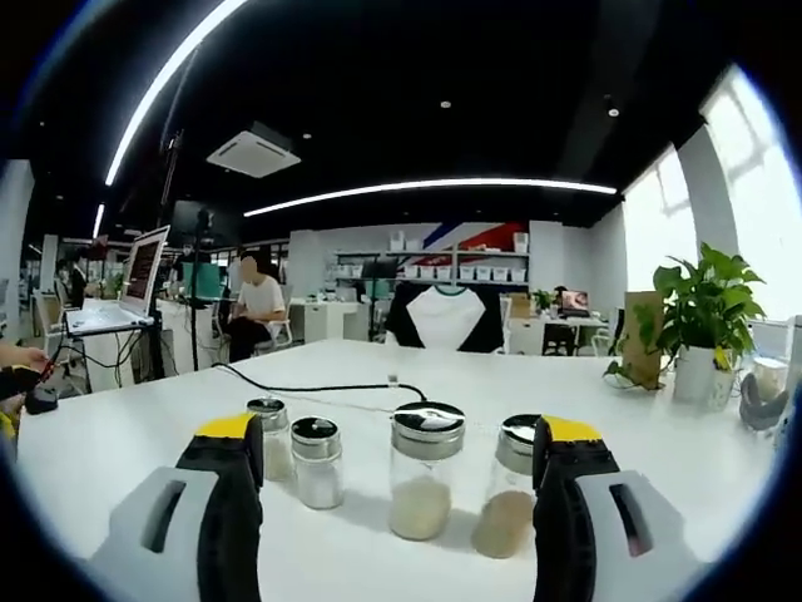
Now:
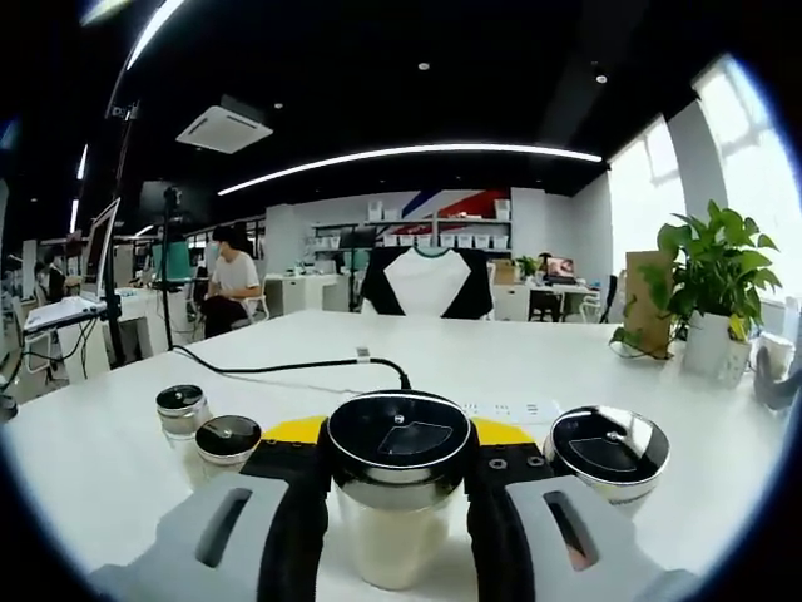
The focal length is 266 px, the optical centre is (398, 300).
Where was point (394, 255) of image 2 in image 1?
[416, 291]
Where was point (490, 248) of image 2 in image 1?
[508, 281]
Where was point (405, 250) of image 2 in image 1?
[426, 287]
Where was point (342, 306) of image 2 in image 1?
[362, 334]
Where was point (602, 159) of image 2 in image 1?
[616, 191]
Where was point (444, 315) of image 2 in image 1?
[460, 349]
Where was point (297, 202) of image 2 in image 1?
[321, 229]
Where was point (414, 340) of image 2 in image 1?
[434, 370]
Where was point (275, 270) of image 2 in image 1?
[297, 294]
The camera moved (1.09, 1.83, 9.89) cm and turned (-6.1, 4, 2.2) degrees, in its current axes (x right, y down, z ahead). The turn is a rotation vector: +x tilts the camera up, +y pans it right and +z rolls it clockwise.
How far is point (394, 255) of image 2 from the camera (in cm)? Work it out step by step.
Match in image 1: (416, 291)
Lens distortion: small
Without the rotation = (416, 291) rotated by (6.1, -4, -2.2) degrees = (397, 262)
Shift in y = 262 - 255 = 7 px, too small to triangulate
Depth ~ 101.2 cm
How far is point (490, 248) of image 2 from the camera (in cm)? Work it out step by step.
Match in image 1: (508, 281)
Lens distortion: small
Without the rotation = (508, 281) rotated by (6.1, -4, -2.2) degrees = (487, 249)
Shift in x = 487 - 490 = -3 px, too small to triangulate
Depth ~ 447.0 cm
